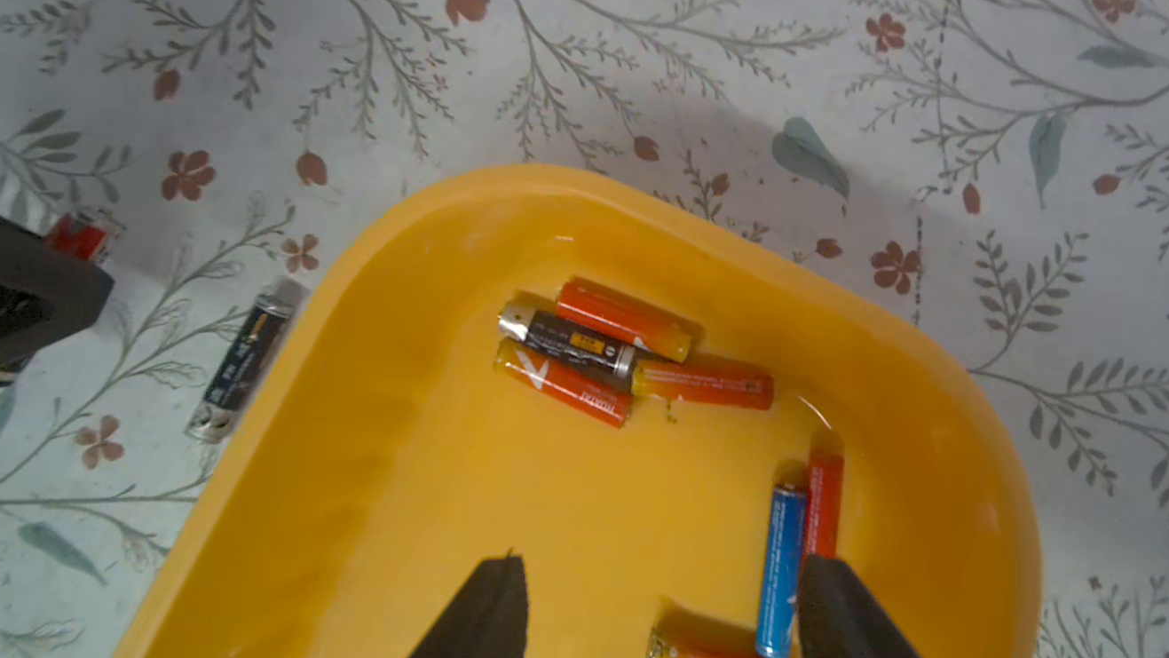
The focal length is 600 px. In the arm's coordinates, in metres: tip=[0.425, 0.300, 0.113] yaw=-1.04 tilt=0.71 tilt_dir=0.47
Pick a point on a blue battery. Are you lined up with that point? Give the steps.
Blue battery: pixel (788, 514)
Spot straight below the gripper: (648, 511)
Gap right in the image ≈ 0.042 m
Gap up in the image ≈ 0.000 m
Image right, in the arm's axes = (cos(yaw), sin(yaw)) = (cos(-1.04), sin(-1.04)) = (0.506, -0.862)
Image up, in the arm's axes = (-sin(yaw), cos(yaw)) = (0.862, 0.506)
Move = gap right * image right + gap up * image up = 0.042 * (0.506, -0.862) + 0.000 * (0.862, 0.506) = (0.021, -0.036) m
Goal = tip + move = (0.425, 0.300) + (0.021, -0.036) = (0.446, 0.264) m
Length of the move = sqrt(0.021^2 + (-0.036)^2) = 0.042 m
Lined up (within 0.02 m)? 0.042 >= 0.02, so no
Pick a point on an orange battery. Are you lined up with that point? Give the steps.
Orange battery: pixel (528, 366)
Spot straight below the gripper: (648, 511)
Gap right in the image ≈ -0.037 m
Gap up in the image ≈ 0.040 m
Image right, in the arm's axes = (cos(yaw), sin(yaw)) = (cos(-1.04), sin(-1.04)) = (0.506, -0.862)
Image up, in the arm's axes = (-sin(yaw), cos(yaw)) = (0.862, 0.506)
Move = gap right * image right + gap up * image up = -0.037 * (0.506, -0.862) + 0.040 * (0.862, 0.506) = (0.016, 0.052) m
Goal = tip + move = (0.425, 0.300) + (0.016, 0.052) = (0.441, 0.352) m
Length of the move = sqrt(0.016^2 + 0.052^2) = 0.054 m
Lined up (within 0.02 m)? 0.054 >= 0.02, so no
